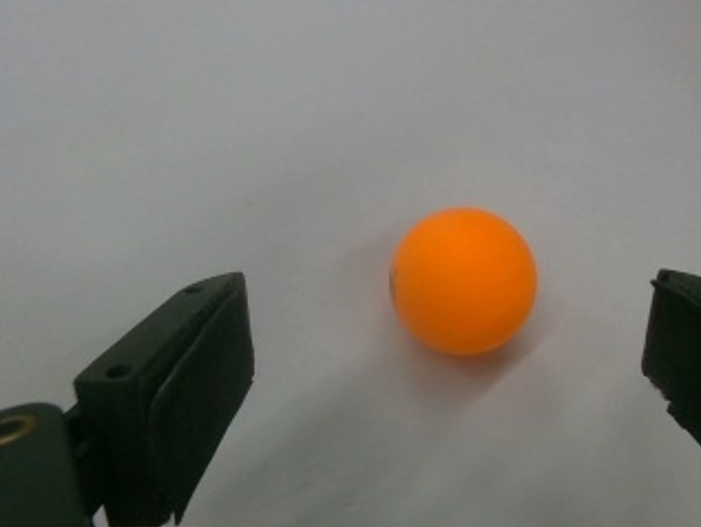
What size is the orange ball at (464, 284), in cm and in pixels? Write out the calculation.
Actual size ≈ 3.8 cm
Edges: (464, 209), (464, 355)
Apparent size = 355 - 209 = 146 px
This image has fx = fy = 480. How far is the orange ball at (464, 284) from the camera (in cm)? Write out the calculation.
Depth = focal length * actual size / apparent size = 480 * 3.8 / 146 = 12.5 cm
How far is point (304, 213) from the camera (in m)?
0.168
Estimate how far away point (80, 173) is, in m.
0.168
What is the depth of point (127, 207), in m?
0.162
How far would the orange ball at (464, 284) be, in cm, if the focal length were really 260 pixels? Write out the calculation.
Depth = focal length * actual size / apparent size = 260 * 3.8 / 146 = 6.8 cm
